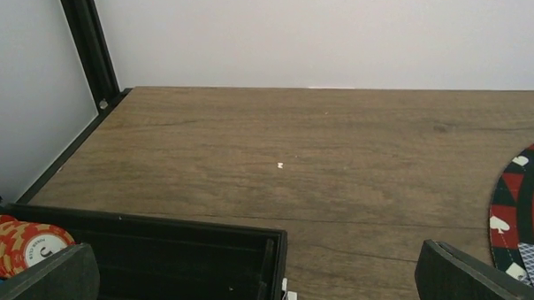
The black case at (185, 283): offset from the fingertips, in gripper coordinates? 1.7 in left, then 3.8 in down, then 3.2 in forward
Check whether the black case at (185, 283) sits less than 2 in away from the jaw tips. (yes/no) no
